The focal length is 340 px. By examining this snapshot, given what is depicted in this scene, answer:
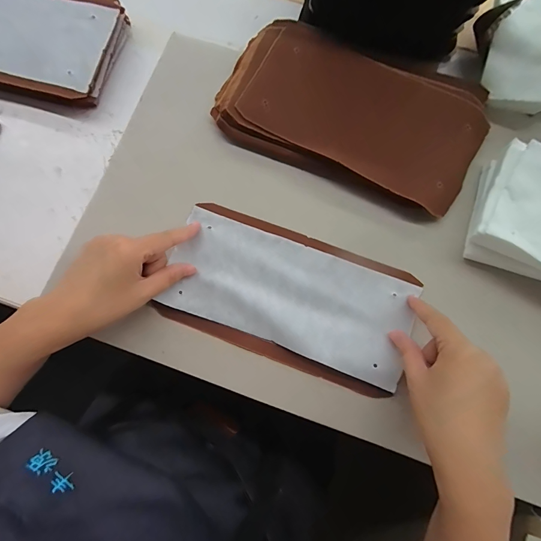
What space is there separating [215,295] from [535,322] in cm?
31.9

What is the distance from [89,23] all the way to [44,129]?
0.13 meters

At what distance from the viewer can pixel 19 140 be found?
388 millimetres

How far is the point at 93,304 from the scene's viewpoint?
0.918 ft

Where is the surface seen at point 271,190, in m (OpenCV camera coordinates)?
(0.002, -0.093, 0.391)

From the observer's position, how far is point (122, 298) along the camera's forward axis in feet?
0.96

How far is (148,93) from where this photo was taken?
0.39 meters

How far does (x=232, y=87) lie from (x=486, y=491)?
427mm

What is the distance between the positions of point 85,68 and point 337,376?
1.387ft

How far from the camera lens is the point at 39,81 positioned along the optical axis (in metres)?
0.38

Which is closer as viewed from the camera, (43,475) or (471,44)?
(43,475)

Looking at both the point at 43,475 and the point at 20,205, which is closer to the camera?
the point at 43,475

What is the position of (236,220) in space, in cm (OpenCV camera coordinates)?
(-3.7, -5.4, 36.2)

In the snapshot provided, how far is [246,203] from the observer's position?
0.40 meters

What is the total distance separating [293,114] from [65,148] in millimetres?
262

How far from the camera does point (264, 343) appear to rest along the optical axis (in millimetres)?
331

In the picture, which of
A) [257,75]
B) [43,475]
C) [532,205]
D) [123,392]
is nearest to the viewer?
[43,475]

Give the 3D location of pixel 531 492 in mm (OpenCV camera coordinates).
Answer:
(238, 202, 305)

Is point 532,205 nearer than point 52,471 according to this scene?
No

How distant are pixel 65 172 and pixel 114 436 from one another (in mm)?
297

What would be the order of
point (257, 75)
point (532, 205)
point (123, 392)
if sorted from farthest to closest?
point (123, 392) > point (257, 75) > point (532, 205)

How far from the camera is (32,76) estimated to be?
1.228ft

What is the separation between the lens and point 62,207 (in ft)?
1.20
